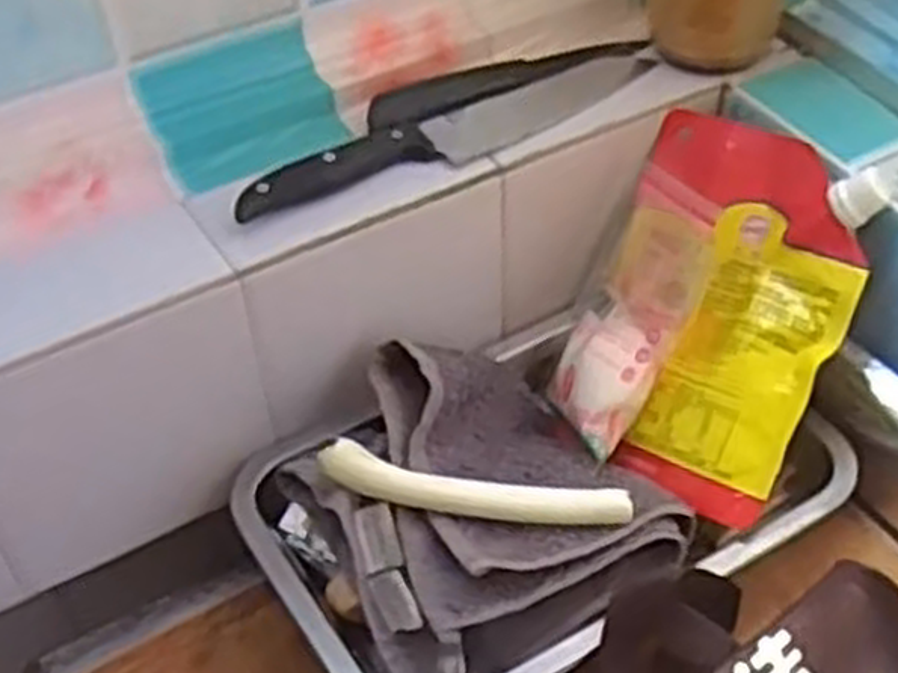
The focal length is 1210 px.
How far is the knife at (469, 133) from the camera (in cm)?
63.1
